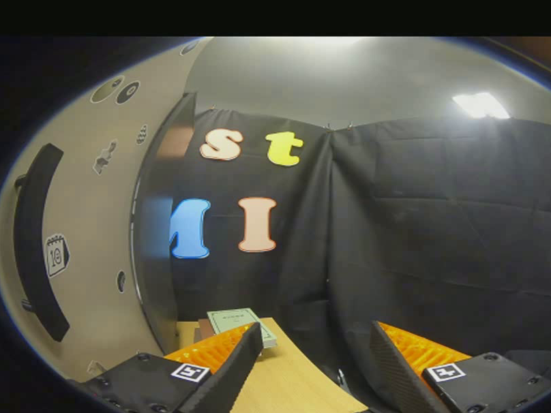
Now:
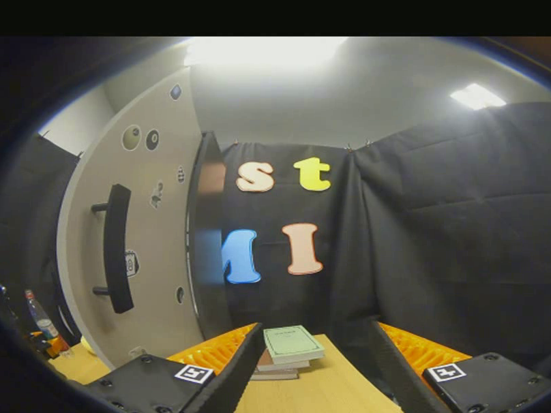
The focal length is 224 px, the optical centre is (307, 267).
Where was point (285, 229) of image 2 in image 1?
[242, 202]
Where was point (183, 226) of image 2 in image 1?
[132, 195]
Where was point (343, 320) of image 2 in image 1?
[289, 303]
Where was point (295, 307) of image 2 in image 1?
[241, 286]
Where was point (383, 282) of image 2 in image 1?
[337, 268]
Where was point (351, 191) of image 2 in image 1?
[319, 170]
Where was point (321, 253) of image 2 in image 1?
[276, 231]
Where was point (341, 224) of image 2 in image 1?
[302, 203]
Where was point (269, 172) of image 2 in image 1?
[237, 140]
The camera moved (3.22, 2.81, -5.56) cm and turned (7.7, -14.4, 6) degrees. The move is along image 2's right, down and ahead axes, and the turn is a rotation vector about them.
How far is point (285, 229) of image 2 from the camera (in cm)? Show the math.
Match in image 1: (242, 202)
Lens distortion: too large to triangulate
Estimated depth ≈ 98.5 cm
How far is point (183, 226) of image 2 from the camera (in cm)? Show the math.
Match in image 1: (132, 195)
Lens distortion: too large to triangulate
Estimated depth ≈ 40.1 cm
